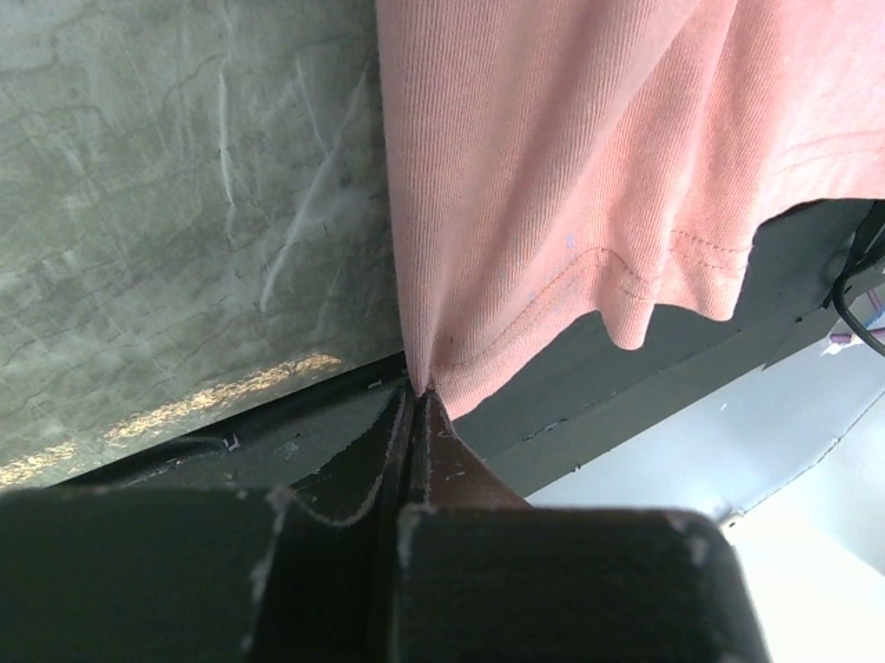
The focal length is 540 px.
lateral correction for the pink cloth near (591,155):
Right.
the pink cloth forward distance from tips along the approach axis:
27mm.
